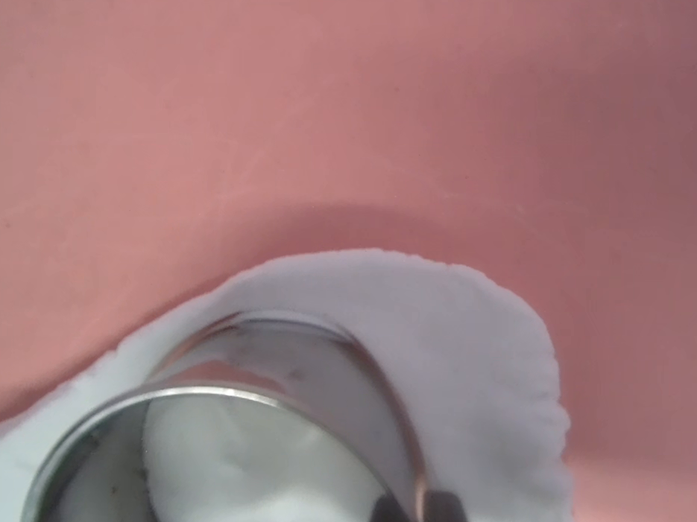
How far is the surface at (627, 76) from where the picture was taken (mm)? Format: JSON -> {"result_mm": 108}
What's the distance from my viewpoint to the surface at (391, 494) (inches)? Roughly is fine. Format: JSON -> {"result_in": 4}
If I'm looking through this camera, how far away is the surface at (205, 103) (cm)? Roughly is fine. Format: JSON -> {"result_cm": 12}
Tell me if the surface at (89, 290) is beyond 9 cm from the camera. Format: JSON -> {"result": true}
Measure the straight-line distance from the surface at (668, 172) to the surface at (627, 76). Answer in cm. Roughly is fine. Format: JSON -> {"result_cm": 2}
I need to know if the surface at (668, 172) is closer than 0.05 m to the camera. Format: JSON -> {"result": false}
